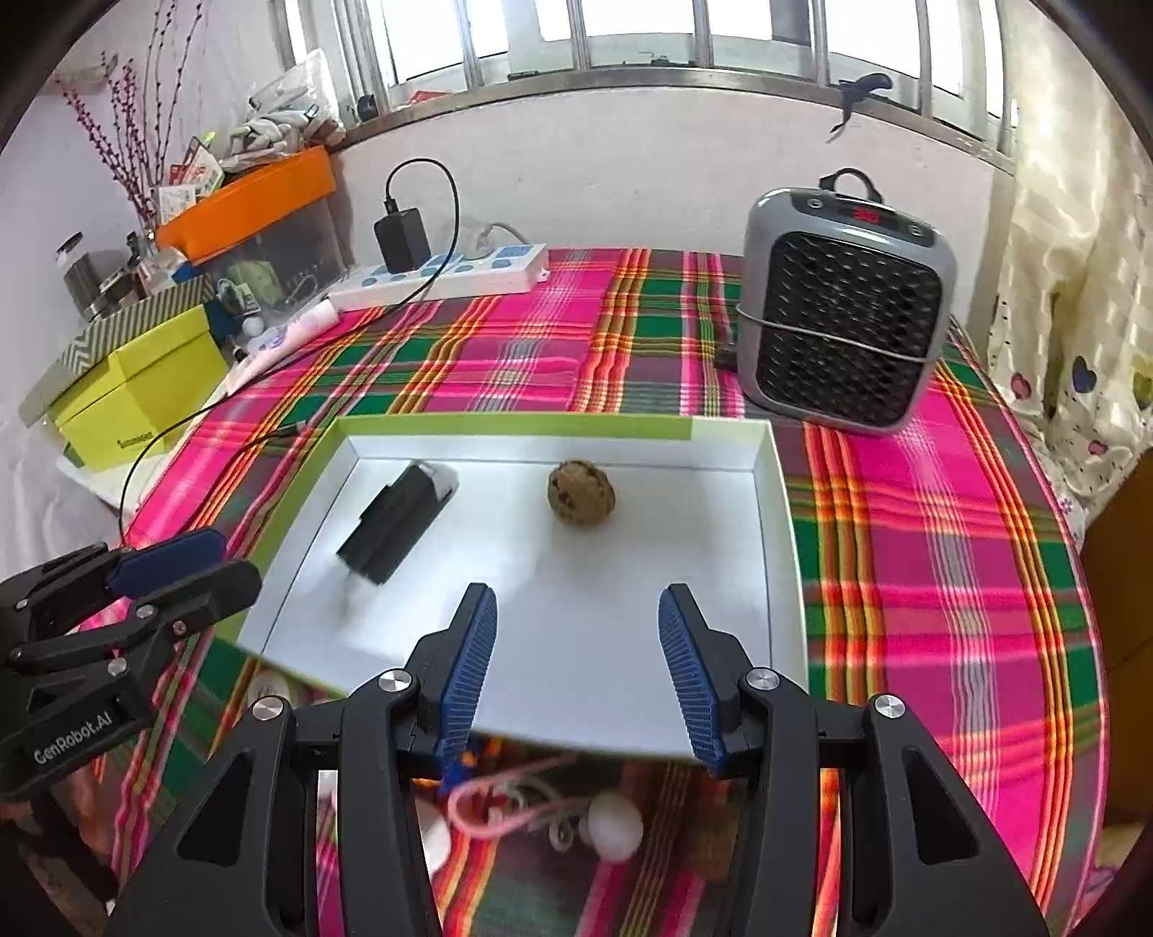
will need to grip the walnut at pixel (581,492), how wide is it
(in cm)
A grasp on the walnut at pixel (581,492) requires a jaw opening of about 2.8 cm.
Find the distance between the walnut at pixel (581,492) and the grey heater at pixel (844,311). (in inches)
The estimated distance from the grey heater at pixel (844,311) to the walnut at pixel (581,492) is 6.2 in.
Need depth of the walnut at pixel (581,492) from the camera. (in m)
The z-distance from the camera to the walnut at pixel (581,492) is 0.193 m.
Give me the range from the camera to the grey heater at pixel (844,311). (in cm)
The estimated depth of the grey heater at pixel (844,311) from the camera is 17.6 cm.
